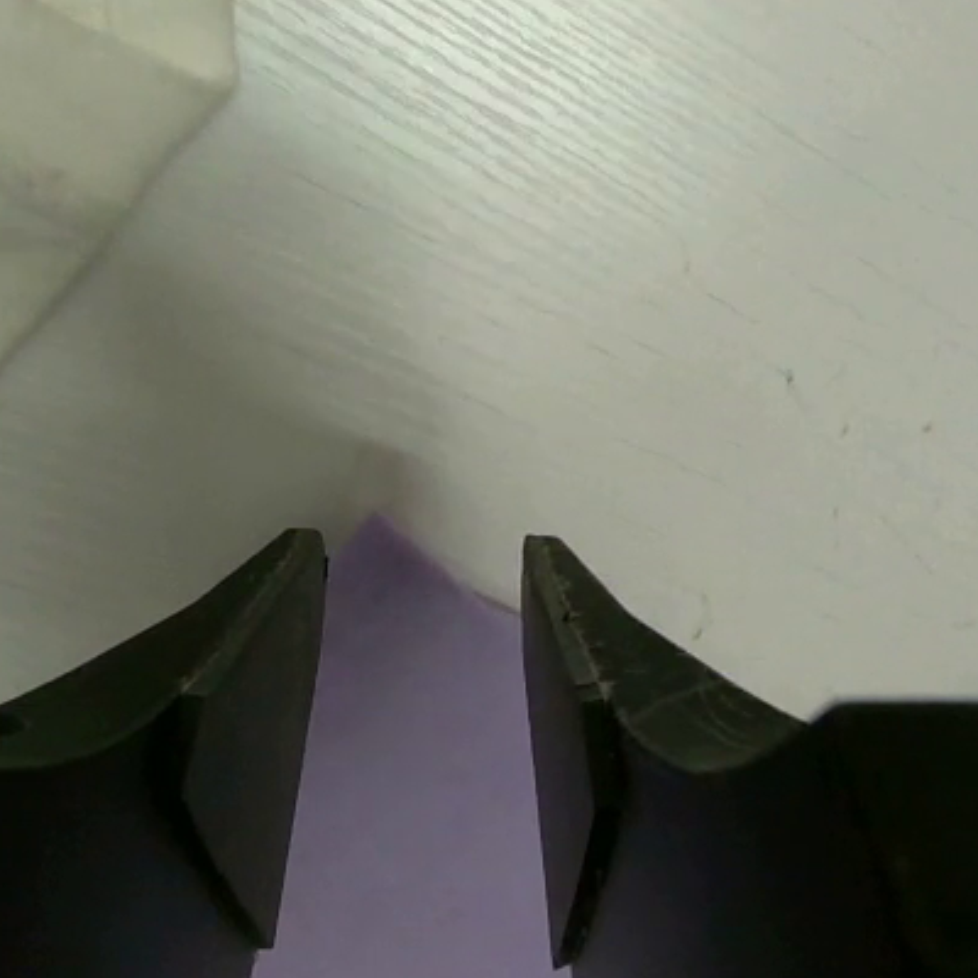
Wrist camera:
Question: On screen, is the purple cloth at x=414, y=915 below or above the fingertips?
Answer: below

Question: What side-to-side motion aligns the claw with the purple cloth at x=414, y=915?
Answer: 0.4 cm left

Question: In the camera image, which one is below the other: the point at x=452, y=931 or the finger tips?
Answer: the point at x=452, y=931

